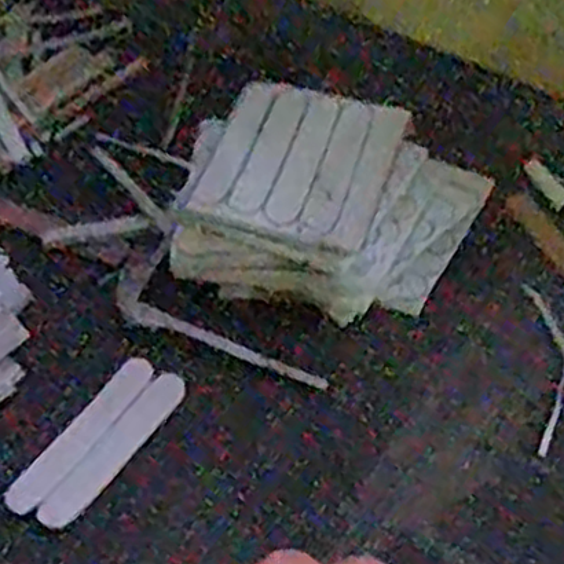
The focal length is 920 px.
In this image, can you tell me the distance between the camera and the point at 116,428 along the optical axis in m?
0.434

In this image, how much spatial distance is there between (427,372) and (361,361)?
0.032 meters

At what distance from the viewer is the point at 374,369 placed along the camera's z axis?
440mm

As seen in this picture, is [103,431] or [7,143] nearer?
[103,431]

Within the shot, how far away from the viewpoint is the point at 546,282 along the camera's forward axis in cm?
46.6

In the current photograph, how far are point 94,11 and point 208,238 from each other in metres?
0.233

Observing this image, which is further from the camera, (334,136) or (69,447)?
(334,136)

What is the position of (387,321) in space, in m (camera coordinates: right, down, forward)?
(0.052, 0.019, 0.449)

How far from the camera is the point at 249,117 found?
48.8 centimetres

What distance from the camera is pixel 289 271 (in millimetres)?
437

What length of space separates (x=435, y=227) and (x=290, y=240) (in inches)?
3.60

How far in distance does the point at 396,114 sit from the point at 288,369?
146 millimetres

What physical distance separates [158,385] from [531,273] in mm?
196

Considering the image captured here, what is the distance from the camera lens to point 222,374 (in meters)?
0.444

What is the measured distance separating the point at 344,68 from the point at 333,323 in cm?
15.4

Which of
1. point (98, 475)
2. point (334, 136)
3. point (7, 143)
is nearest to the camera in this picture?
point (98, 475)

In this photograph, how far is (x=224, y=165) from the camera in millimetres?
462

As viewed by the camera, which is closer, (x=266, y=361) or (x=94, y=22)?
(x=266, y=361)

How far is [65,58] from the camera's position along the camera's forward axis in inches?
23.02

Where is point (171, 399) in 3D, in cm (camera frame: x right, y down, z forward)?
(-5.3, 5.6, 44.1)

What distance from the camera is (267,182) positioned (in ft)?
1.492

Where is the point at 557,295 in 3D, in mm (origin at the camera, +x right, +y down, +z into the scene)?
(140, 7, 461)

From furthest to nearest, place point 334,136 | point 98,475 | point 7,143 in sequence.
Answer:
point 7,143, point 334,136, point 98,475
